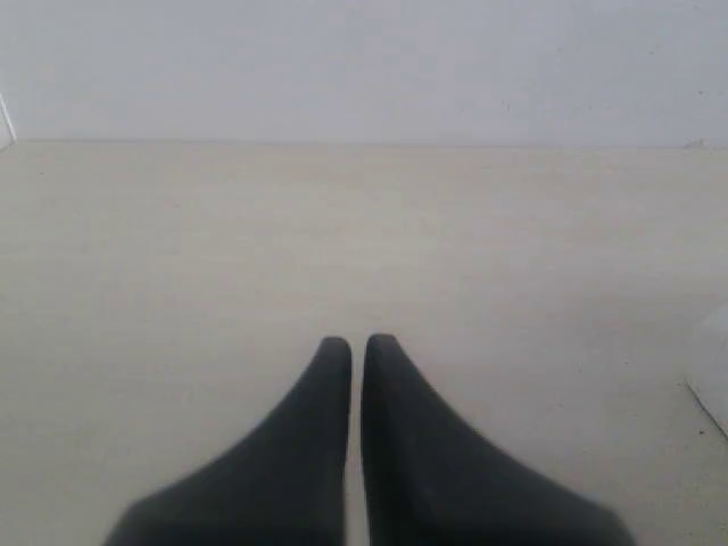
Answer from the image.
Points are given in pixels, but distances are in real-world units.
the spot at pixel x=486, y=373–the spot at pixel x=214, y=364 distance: 0.172 m.
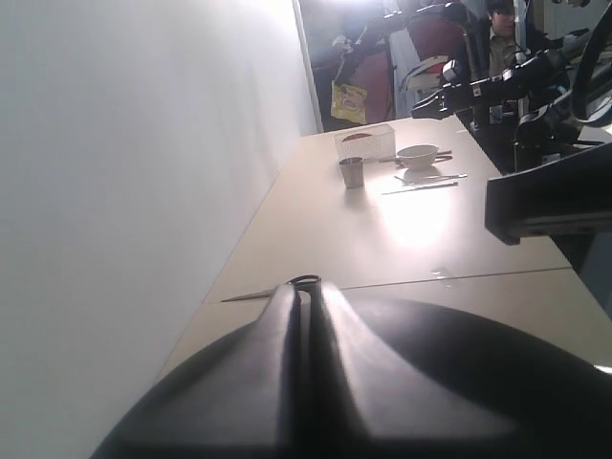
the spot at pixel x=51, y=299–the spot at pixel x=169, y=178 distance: 0.301 m.
